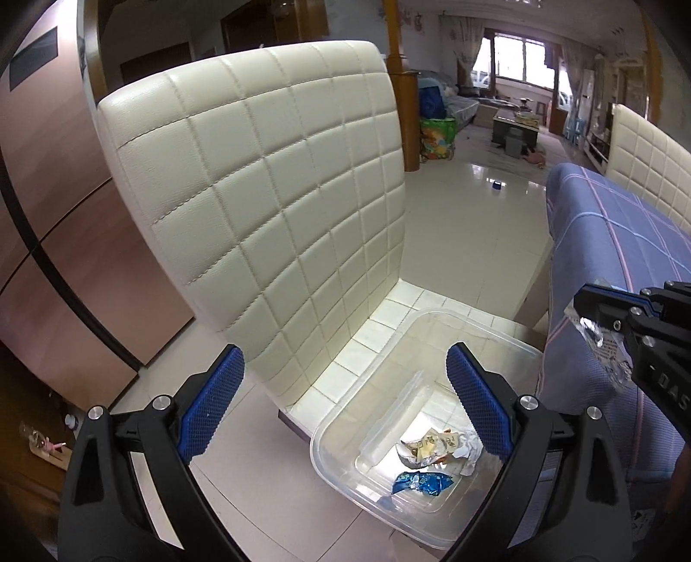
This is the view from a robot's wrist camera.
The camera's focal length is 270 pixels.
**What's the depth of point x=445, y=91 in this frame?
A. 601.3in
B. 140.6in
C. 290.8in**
B.

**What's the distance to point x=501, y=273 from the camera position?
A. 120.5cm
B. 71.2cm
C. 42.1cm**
A.

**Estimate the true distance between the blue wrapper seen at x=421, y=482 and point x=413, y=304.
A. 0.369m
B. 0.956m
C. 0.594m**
A.

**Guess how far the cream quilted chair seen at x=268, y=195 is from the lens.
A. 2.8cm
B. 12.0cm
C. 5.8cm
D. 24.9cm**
D.

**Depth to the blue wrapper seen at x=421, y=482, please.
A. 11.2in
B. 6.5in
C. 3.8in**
A.

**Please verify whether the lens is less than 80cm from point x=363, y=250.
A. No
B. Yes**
B.

